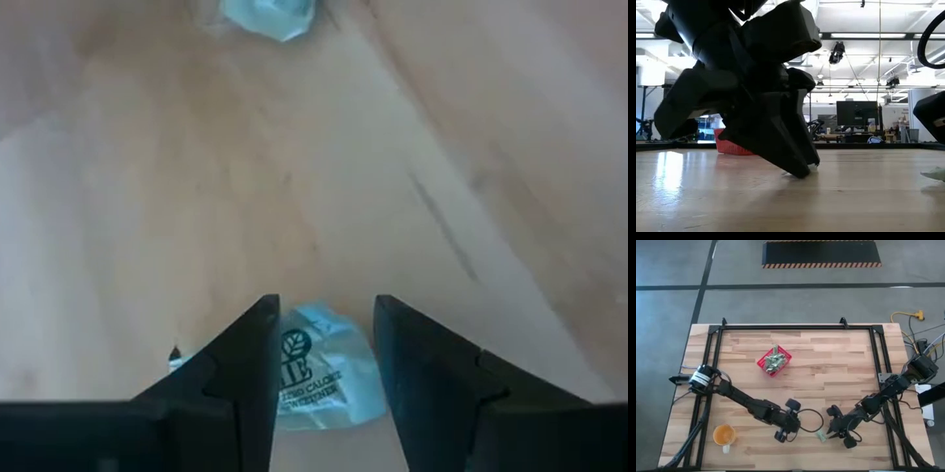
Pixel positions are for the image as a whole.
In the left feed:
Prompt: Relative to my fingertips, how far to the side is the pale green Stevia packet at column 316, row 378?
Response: left 4 mm

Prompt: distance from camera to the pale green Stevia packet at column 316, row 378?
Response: approx. 106 mm

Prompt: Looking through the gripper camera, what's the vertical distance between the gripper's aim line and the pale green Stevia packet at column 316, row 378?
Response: down 13 mm

